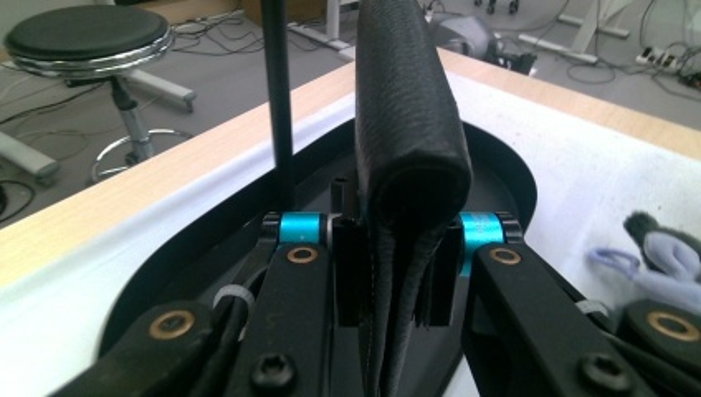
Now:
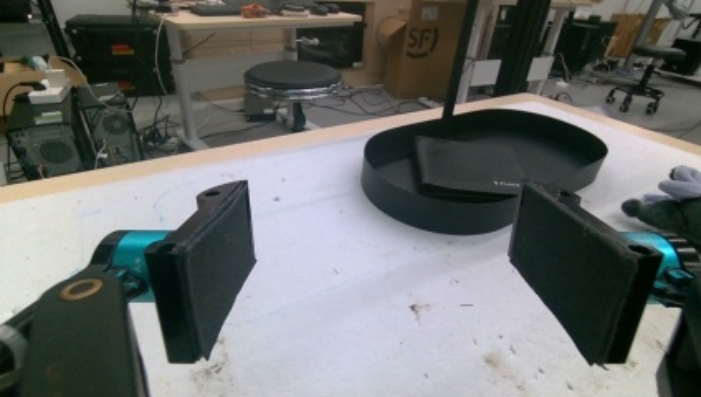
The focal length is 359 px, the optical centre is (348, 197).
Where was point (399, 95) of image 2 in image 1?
[262, 22]
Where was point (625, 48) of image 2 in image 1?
out of view
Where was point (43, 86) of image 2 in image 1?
out of view
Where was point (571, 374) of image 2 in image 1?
out of view
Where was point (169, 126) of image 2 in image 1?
out of view
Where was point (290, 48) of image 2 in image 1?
out of view
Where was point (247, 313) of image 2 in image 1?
out of view
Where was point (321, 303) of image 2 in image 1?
out of view
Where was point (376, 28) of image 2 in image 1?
out of view
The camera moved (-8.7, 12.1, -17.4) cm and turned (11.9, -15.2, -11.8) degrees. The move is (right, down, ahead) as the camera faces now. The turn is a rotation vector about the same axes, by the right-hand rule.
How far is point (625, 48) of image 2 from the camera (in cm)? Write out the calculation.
Match in image 1: out of view, so can't triangulate
Depth by eye ~ 353.5 cm
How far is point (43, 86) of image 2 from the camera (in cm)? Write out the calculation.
Match in image 1: out of view, so can't triangulate
Depth by eye ~ 123.4 cm
